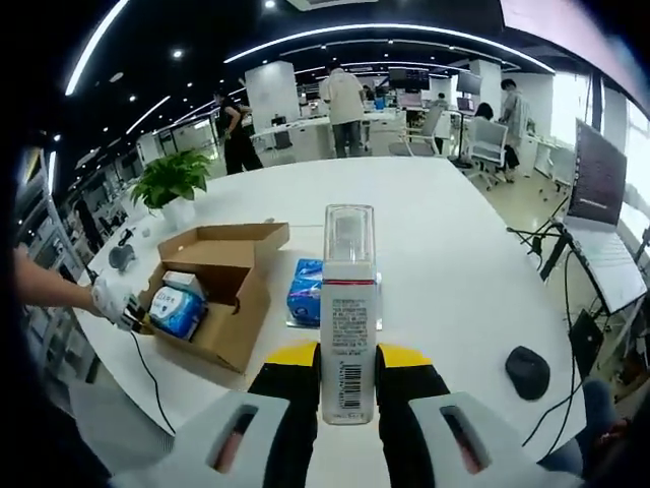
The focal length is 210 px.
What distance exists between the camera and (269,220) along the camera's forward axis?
0.617 meters

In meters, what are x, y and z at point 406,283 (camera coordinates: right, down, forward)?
(0.120, 0.063, 0.380)

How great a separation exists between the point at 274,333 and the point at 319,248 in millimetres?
224

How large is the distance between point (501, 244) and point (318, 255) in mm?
446

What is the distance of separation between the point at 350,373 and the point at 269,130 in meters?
4.064

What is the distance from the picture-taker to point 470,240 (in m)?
0.448

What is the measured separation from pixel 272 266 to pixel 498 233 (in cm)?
57.1

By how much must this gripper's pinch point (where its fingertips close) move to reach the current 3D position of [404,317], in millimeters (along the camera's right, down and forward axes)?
(91, 56, 198)

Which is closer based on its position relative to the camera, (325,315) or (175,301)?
(325,315)

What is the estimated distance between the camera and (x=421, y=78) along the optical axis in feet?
7.312

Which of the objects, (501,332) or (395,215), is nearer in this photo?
(501,332)

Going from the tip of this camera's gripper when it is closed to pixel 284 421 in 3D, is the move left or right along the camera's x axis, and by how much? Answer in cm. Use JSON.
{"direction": "left", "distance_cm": 2.9}

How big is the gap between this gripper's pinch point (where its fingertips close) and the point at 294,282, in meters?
0.221

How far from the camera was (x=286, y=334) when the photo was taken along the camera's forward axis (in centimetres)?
32.3

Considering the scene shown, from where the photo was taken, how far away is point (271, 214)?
64.6 cm

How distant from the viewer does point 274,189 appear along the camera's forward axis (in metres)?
0.811

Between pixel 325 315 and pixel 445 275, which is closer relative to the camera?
pixel 325 315

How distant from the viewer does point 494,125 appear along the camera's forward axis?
68.37 inches

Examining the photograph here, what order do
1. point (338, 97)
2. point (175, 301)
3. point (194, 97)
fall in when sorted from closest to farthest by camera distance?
point (175, 301), point (338, 97), point (194, 97)

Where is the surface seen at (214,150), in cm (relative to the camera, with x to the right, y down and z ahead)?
(-357.1, -275.7, 480.6)

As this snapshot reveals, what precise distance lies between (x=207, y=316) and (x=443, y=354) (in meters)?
0.431

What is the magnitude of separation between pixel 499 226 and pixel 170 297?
2.679ft

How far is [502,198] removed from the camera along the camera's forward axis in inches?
81.51

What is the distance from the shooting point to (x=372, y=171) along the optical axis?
83.6 cm

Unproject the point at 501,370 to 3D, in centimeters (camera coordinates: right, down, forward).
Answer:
(24.1, 18.4, 21.6)

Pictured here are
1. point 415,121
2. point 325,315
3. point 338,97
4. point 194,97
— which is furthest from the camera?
point 194,97

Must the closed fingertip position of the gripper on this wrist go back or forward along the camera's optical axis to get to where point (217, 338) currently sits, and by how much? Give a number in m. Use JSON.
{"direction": "forward", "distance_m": 0.100}
